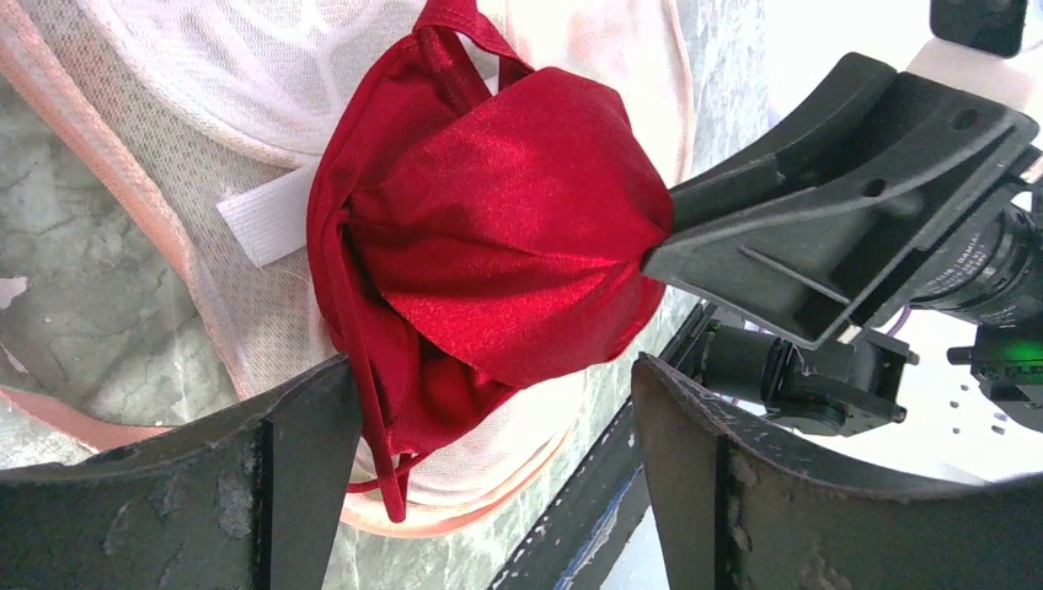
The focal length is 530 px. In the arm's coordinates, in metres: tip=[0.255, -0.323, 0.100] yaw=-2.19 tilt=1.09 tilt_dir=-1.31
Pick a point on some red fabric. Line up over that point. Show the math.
Red fabric: pixel (490, 208)
Spot straight below the gripper: (458, 351)
Error right in the image ≈ 0.006 m
Error up in the image ≈ 0.042 m
Image right, in the arm's axes = (cos(yaw), sin(yaw)) = (cos(-2.19), sin(-2.19)) = (-0.580, -0.814)
Image up, in the arm's axes = (-sin(yaw), cos(yaw)) = (0.814, -0.580)
Move = error right × image right + error up × image up = 0.006 × (-0.580, -0.814) + 0.042 × (0.814, -0.580) = (0.031, -0.029) m
New position = tip + move = (0.255, -0.323) + (0.031, -0.029) = (0.286, -0.352) m
Length of the move = √(0.031² + (-0.029)²) = 0.042 m
Lined up already (within 0.02 m)? 0.042 ≥ 0.02, so no
